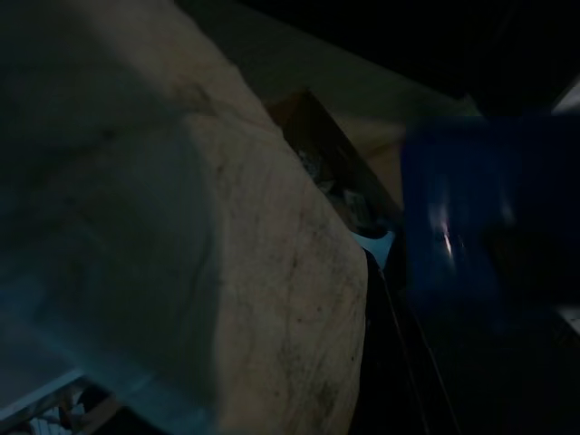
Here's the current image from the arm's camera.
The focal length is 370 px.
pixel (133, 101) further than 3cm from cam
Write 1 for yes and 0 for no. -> 1
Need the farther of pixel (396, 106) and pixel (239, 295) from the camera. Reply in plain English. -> My answer is pixel (396, 106).
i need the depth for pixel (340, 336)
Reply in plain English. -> Close to 6.5cm.
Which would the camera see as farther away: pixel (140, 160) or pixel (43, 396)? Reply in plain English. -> Pixel (43, 396), it's more distant.
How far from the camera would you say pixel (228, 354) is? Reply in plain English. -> About 6.3cm.
